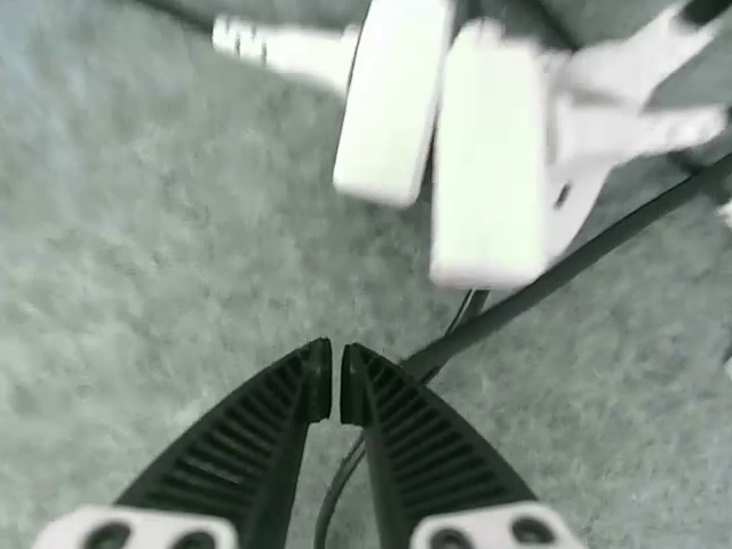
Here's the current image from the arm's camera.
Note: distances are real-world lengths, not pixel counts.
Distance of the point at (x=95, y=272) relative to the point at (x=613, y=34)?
6.5 inches
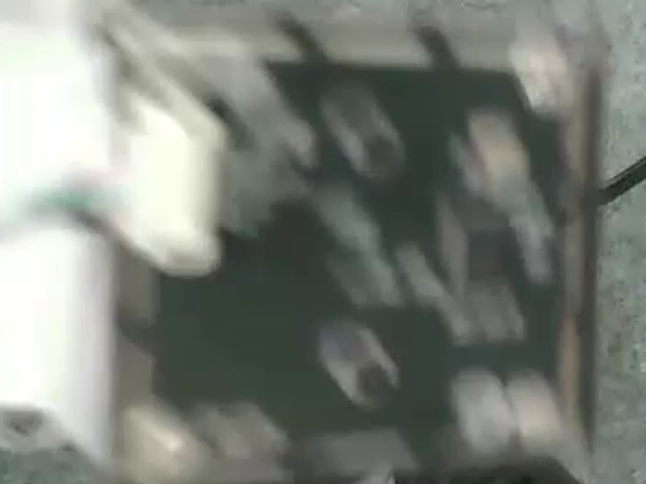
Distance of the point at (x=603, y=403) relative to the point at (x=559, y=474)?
5.4 inches
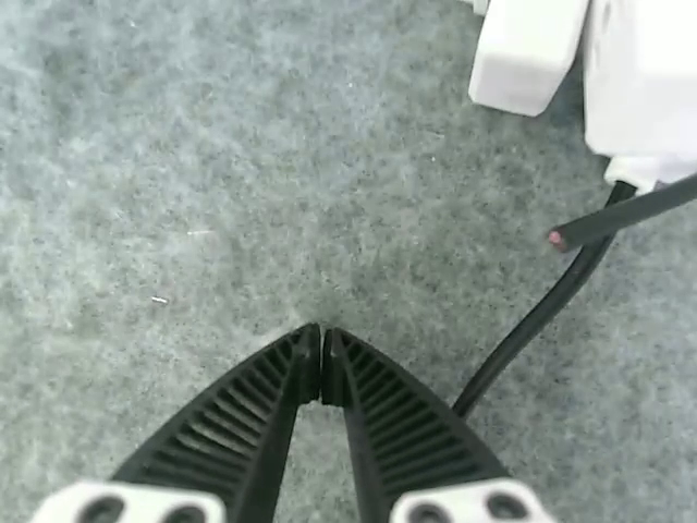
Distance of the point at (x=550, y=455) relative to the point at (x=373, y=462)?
2.7 inches
